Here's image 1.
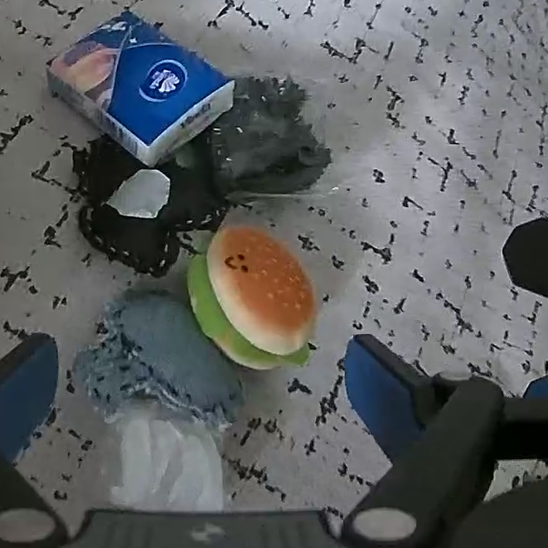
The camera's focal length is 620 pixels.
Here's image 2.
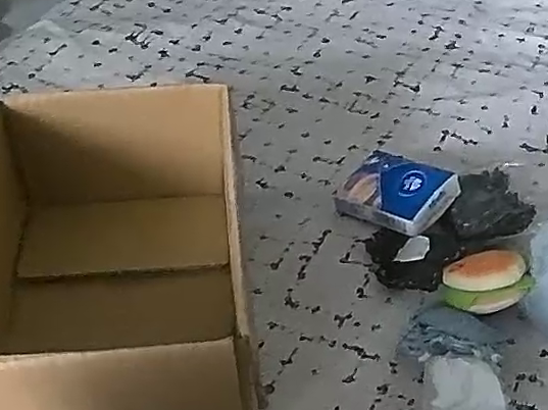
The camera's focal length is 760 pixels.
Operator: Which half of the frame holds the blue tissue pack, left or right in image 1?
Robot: left
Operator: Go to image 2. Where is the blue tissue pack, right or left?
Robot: right
